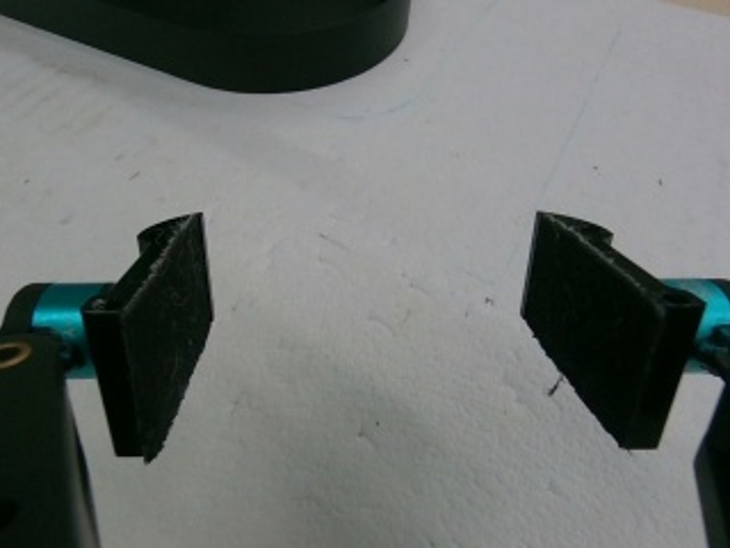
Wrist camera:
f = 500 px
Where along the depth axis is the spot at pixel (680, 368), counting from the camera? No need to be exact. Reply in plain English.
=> The distance from the camera to the spot at pixel (680, 368) is 8 cm.
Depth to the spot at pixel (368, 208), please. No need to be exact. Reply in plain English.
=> The distance from the camera to the spot at pixel (368, 208) is 19 cm.
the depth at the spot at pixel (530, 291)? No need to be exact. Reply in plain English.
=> The estimated depth of the spot at pixel (530, 291) from the camera is 11 cm.
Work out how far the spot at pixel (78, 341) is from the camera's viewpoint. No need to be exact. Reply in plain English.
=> The spot at pixel (78, 341) is at a depth of 8 cm.
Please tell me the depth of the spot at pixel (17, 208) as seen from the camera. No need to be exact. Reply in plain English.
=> The camera's distance to the spot at pixel (17, 208) comes out to 18 cm.
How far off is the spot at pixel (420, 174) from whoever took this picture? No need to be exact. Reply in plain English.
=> The camera depth at the spot at pixel (420, 174) is 20 cm.
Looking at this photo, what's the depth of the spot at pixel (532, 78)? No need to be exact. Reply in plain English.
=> The depth of the spot at pixel (532, 78) is 25 cm.
